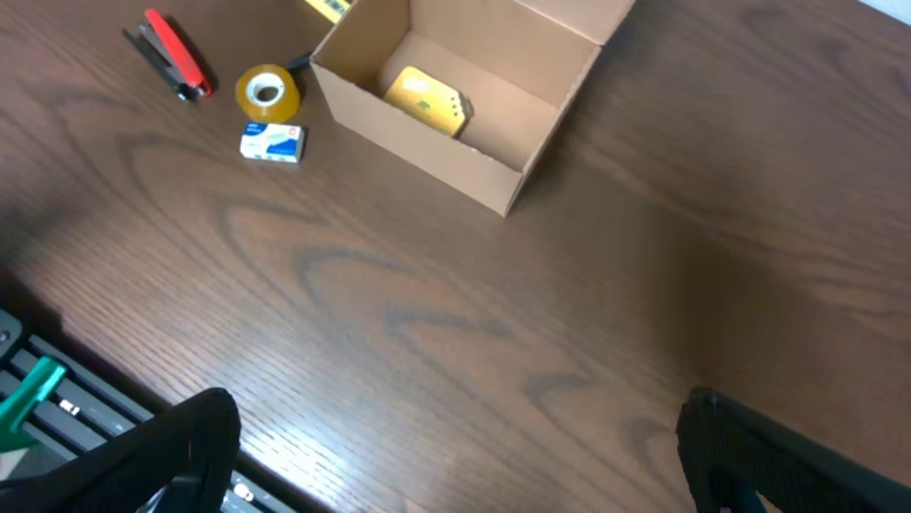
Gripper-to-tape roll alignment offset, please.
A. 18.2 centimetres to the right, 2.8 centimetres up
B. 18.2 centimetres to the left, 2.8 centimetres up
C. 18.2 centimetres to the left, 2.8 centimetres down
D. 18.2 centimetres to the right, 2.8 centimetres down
B
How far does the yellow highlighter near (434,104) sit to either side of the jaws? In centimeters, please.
1.9 centimetres to the left.
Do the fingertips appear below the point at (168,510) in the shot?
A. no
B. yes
A
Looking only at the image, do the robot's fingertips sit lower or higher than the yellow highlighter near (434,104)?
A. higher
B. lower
B
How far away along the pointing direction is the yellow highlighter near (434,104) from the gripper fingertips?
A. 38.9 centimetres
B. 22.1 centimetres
A
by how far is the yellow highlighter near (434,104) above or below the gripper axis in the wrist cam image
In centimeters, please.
1.8 centimetres up.
